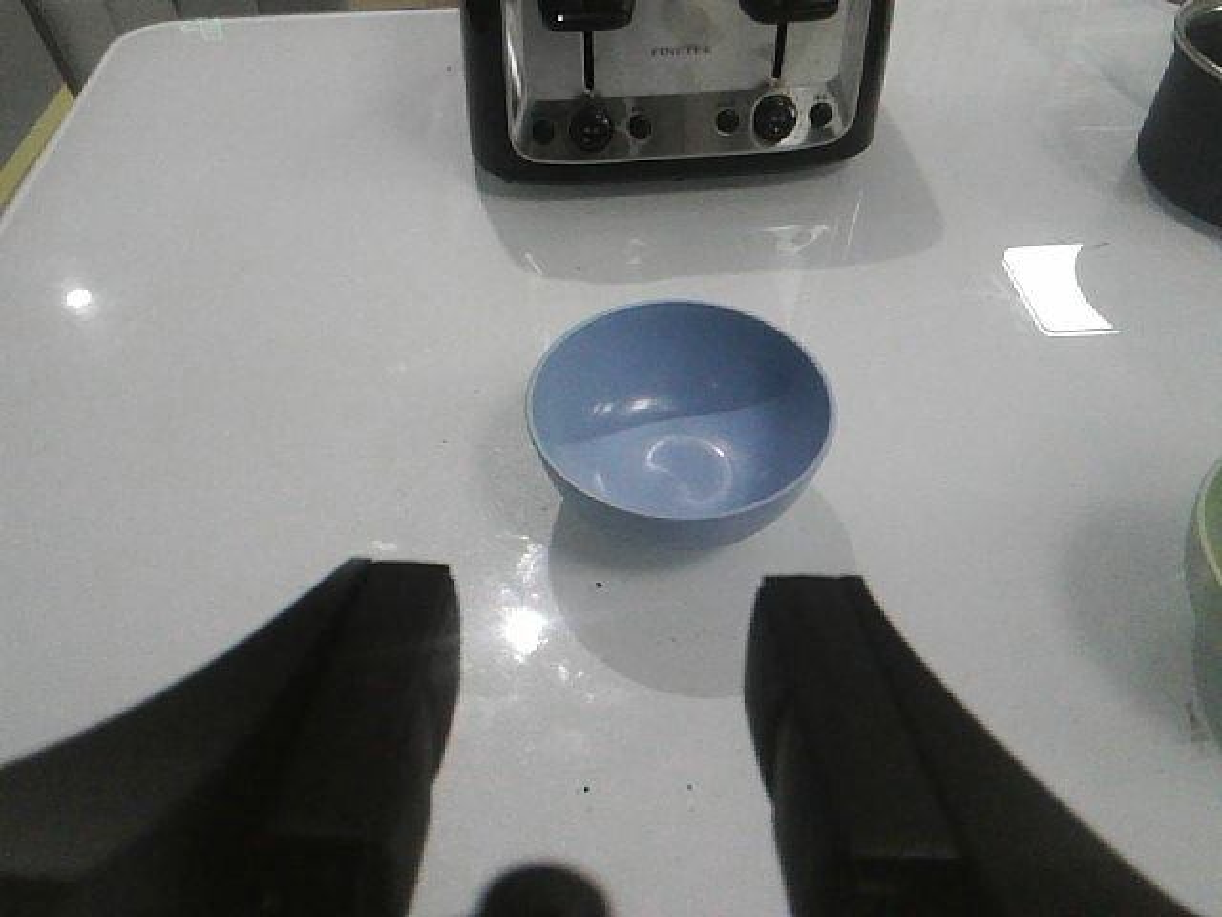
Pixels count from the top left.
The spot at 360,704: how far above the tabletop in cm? 26.4 cm
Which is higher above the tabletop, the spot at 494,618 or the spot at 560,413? The spot at 560,413
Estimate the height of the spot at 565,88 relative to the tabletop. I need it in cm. 7.1 cm
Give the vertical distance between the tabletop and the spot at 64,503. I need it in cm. 0.0 cm
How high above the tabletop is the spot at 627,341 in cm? 4.1 cm
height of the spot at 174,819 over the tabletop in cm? 28.0 cm
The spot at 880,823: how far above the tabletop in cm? 27.1 cm
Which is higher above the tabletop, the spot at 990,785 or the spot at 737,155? The spot at 990,785
